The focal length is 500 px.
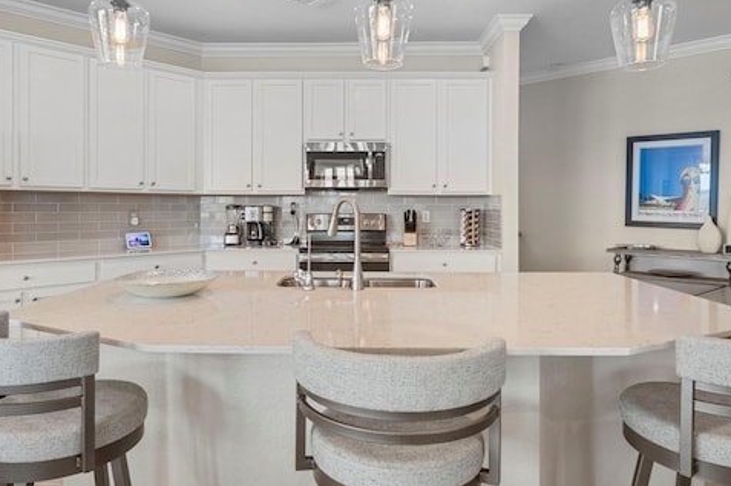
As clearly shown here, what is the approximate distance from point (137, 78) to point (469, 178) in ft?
9.53

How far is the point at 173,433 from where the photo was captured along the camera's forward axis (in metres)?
1.87

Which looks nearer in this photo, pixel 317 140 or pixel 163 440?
pixel 163 440

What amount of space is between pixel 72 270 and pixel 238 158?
5.23ft

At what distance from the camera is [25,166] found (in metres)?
3.50

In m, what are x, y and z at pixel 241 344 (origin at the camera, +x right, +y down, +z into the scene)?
(-0.34, 0.27, 1.39)

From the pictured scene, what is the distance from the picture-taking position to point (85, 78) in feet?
12.2

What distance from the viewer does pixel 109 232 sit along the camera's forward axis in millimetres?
4231

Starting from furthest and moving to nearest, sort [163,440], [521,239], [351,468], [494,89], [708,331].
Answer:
1. [521,239]
2. [494,89]
3. [163,440]
4. [708,331]
5. [351,468]

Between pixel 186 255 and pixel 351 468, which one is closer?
pixel 351 468

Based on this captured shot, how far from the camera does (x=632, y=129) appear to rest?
4.96 meters

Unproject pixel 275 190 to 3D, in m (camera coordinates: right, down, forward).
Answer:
(-0.81, -0.47, 4.46)

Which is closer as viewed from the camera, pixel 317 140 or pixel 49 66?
pixel 49 66

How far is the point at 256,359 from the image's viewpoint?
1726 millimetres

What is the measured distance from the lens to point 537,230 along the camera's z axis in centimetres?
571

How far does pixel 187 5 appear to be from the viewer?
361 cm

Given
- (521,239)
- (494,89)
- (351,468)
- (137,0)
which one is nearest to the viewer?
(351,468)

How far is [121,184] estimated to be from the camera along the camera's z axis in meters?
3.99

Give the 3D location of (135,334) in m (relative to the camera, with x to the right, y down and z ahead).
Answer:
(-0.66, 0.26, 1.46)

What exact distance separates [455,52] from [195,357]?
3.73 meters

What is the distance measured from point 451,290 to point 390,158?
2.37 metres

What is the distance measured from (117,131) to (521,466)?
3.71m

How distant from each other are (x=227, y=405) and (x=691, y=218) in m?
4.59
